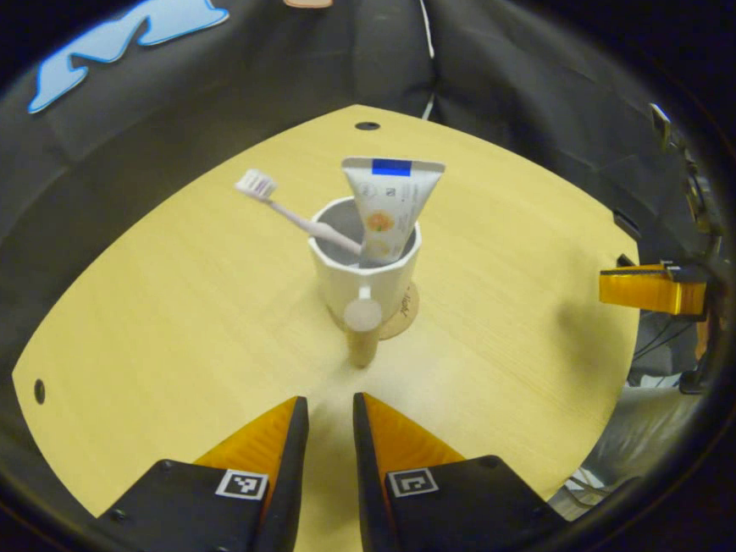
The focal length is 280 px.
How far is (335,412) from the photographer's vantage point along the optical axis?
0.252 metres

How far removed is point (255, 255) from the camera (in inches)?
14.65

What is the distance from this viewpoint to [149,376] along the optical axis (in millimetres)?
258

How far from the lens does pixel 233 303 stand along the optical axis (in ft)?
1.076

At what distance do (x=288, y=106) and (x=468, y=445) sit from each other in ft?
2.526

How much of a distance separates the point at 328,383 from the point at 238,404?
11.2 centimetres

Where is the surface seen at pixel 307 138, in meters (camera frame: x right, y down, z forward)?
(-0.131, -0.381, 0.566)

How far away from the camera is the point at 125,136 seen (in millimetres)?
264

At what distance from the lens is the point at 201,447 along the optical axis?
0.214m

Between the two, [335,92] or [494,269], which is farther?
[335,92]

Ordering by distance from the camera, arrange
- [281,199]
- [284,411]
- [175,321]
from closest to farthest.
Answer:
[284,411]
[175,321]
[281,199]

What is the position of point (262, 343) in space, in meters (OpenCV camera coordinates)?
(-0.125, 0.092, 0.297)

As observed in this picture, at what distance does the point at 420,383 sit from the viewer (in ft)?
0.910

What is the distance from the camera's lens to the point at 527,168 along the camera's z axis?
528 millimetres

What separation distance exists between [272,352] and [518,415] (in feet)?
1.032

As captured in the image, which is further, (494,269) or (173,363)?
(494,269)

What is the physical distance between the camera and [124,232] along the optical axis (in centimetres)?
37.0

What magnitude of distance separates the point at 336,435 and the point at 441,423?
0.116 metres

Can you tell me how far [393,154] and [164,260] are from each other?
0.503 meters

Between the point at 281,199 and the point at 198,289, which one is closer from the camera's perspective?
the point at 198,289

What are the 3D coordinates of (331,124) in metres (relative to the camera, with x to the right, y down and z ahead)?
(-0.079, -0.457, 0.611)

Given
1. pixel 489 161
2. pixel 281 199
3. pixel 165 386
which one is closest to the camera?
pixel 165 386

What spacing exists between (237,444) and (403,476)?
69 millimetres
